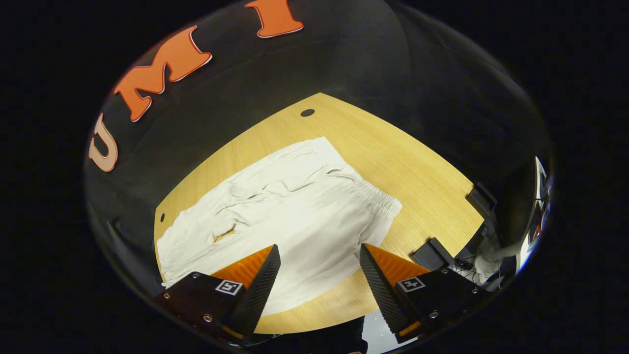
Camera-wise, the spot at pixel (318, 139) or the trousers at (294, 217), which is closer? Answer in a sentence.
Checking the spot at pixel (318, 139) against the trousers at (294, 217), the one with less depth is the trousers at (294, 217).

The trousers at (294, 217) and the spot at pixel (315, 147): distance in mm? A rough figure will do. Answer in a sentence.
The direct distance between the trousers at (294, 217) and the spot at pixel (315, 147) works out to 212 mm.

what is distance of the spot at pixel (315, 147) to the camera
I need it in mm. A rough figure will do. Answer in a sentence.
The distance between the lens and the spot at pixel (315, 147) is 404 mm.

